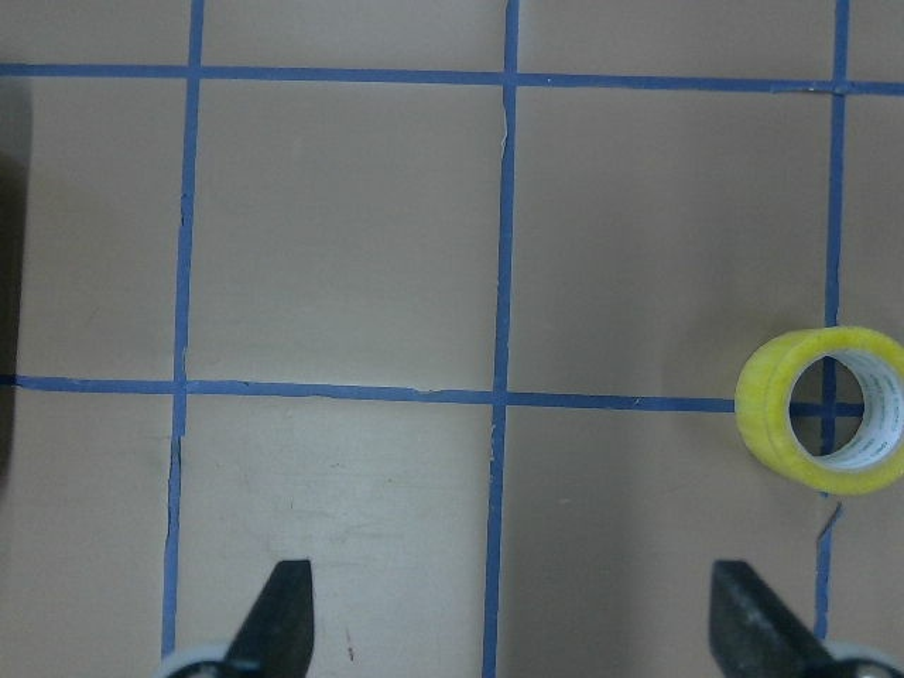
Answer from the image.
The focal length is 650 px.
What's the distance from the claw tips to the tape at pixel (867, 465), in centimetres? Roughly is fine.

38 cm.

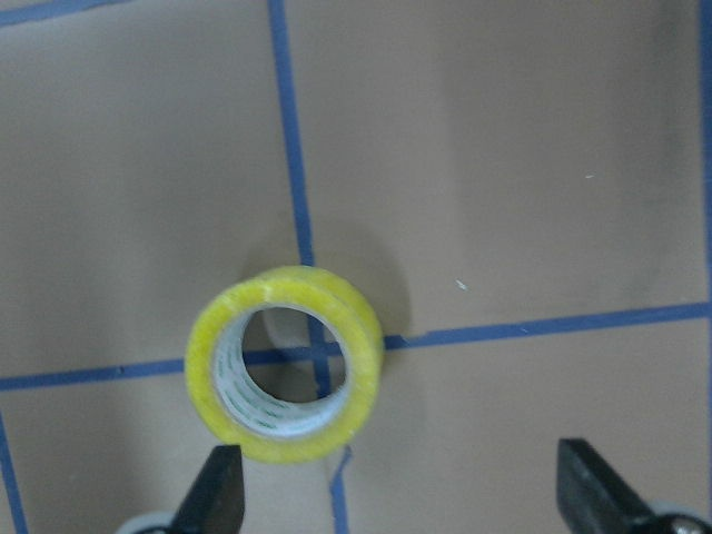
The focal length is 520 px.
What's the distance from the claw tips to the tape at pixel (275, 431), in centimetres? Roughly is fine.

16 cm.

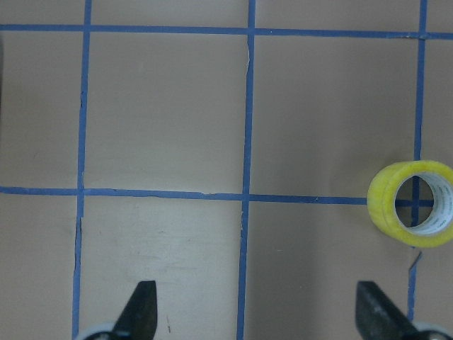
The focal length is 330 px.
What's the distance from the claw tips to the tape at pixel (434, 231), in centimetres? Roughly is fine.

37 cm.

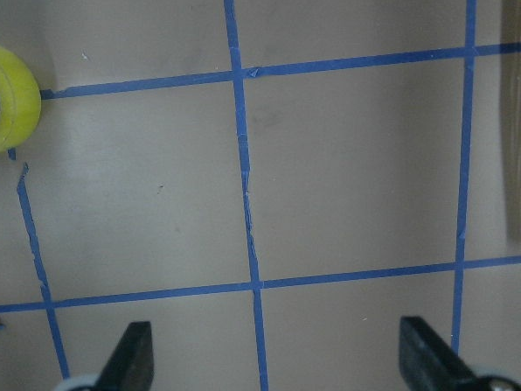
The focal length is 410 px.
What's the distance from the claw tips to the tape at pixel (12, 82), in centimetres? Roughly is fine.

35 cm.

